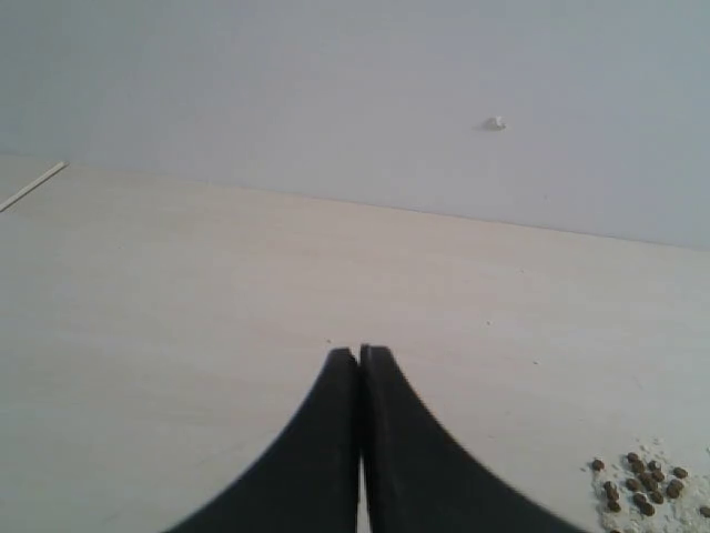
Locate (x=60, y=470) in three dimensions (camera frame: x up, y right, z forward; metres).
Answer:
(-0.131, -0.168, 0.318)

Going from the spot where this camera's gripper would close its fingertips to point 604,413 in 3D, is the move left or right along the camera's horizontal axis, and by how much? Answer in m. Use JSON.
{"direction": "right", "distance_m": 0.189}

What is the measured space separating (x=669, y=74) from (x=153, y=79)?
0.570 m

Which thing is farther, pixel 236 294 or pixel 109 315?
pixel 236 294

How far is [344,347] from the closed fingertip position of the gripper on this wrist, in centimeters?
33.0

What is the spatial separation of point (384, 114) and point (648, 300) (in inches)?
13.74

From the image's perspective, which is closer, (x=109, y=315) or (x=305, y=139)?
(x=109, y=315)

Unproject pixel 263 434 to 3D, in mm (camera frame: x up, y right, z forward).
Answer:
(-126, -58, 358)

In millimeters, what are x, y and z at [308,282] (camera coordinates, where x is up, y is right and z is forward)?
(-39, -42, 523)

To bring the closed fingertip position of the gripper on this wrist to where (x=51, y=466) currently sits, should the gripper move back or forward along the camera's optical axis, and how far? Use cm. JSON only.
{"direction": "forward", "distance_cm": 20.0}

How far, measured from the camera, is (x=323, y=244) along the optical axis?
0.591 meters

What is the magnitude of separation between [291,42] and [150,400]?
397mm

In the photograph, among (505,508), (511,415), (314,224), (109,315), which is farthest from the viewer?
(314,224)

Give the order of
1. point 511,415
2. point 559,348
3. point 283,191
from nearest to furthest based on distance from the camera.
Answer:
point 511,415 < point 559,348 < point 283,191

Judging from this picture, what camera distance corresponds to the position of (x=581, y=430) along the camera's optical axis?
39.9 centimetres

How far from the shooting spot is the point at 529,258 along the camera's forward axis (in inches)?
24.75

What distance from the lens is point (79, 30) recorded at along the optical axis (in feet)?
1.951

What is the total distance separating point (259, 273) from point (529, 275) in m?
0.289

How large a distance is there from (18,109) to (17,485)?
0.490 metres

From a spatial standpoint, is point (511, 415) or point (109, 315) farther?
point (109, 315)

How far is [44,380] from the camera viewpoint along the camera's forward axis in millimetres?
376

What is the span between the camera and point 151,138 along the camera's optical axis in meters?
0.659

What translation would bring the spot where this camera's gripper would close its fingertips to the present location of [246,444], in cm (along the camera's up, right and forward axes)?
(-9.7, -6.9, 23.1)

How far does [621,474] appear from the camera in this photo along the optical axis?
368 mm

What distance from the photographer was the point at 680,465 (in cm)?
38.3

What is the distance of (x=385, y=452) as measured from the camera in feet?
0.252

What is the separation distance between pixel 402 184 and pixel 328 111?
0.423 ft
